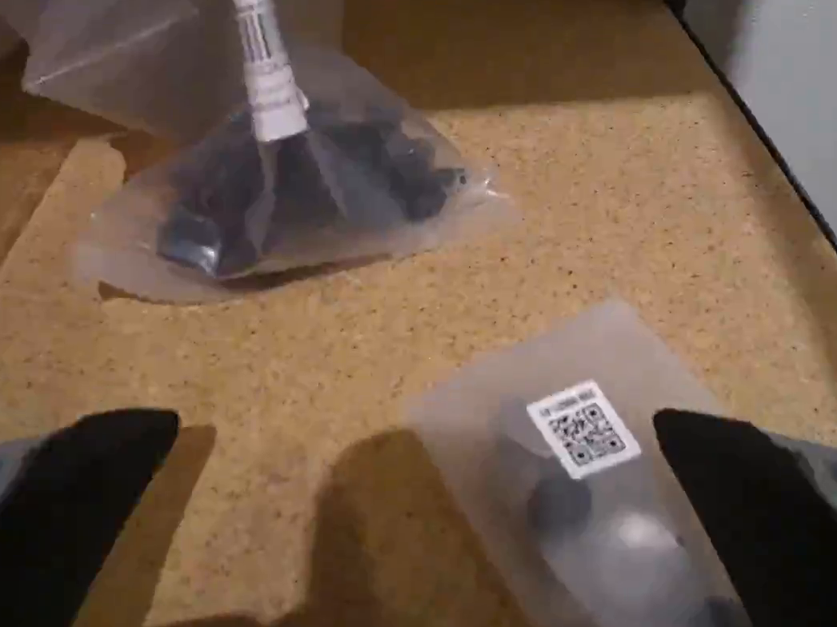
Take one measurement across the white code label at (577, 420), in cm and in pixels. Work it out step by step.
Physical size ~ 1.5 cm
Opposite edges: (559, 392), (608, 467)
Size in the image = sqrt((608 - 559)**2 + (467 - 392)**2) = 90 px
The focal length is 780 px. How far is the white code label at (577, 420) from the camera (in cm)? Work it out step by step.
Distance = focal length * physical size / size in the image = 780 * 1.5 / 90 = 13.0 cm
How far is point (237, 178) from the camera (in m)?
0.159
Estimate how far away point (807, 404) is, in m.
0.146
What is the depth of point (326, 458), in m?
0.142
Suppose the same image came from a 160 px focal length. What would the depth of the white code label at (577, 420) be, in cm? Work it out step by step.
Distance = focal length * physical size / size in the image = 160 * 1.5 / 90 = 2.7 cm
